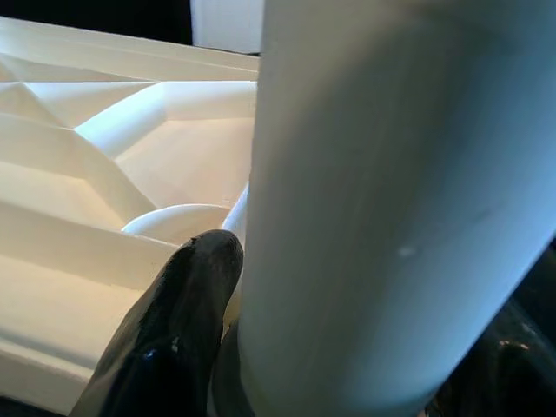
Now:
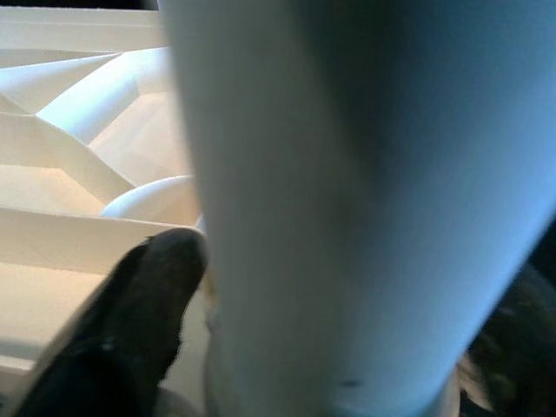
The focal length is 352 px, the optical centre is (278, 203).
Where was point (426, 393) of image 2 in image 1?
out of view
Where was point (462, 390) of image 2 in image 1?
out of view
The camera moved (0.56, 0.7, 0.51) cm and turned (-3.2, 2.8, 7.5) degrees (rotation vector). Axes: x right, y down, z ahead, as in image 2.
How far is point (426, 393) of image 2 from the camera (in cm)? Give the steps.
In image 1: out of view, so can't triangulate
Depth by eye ≈ 6.1 cm
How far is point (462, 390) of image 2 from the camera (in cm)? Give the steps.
In image 1: out of view, so can't triangulate
Depth by eye ≈ 6.4 cm
